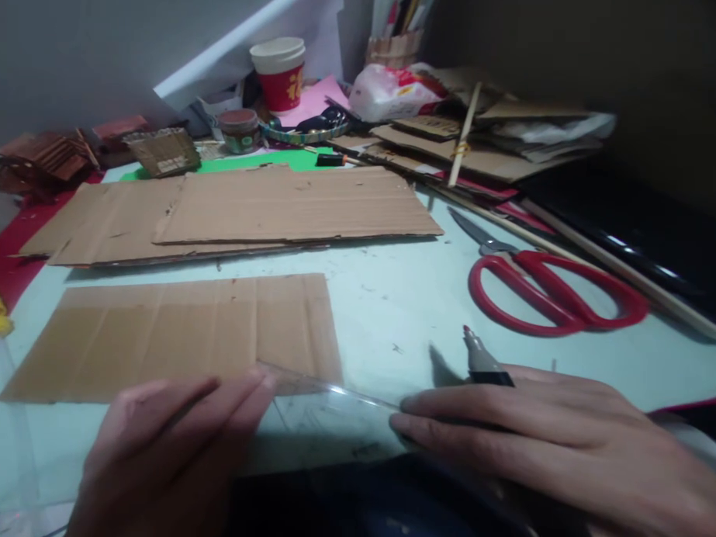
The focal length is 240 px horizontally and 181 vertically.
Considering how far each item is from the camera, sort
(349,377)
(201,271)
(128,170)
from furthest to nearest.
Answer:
(128,170) > (201,271) > (349,377)

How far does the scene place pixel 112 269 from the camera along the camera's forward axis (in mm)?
186

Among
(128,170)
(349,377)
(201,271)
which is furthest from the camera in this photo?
(128,170)

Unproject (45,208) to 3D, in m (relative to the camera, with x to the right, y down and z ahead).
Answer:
(-0.438, -0.120, 0.228)

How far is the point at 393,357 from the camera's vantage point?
177mm

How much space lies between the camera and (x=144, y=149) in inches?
9.79

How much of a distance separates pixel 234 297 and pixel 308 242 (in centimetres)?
9.3

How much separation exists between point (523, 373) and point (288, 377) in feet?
0.431

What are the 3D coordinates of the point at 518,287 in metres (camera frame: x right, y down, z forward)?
(0.112, 0.019, 0.227)

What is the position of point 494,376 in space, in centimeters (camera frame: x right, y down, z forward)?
(6.3, 7.0, 14.5)

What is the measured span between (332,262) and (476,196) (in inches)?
6.35

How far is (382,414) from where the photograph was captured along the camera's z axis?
15.2 centimetres

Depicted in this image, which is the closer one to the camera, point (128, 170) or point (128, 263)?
point (128, 263)

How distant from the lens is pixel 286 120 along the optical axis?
374 mm

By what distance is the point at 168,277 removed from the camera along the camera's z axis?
188 millimetres

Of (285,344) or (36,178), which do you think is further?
(36,178)

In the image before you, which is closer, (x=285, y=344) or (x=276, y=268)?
(x=285, y=344)

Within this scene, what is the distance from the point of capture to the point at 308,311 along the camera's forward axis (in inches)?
7.31

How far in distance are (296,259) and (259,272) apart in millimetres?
39

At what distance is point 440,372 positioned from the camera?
177 millimetres

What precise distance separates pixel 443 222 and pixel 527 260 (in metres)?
0.077

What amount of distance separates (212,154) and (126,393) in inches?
17.17

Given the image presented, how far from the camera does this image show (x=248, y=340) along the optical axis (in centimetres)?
16.1
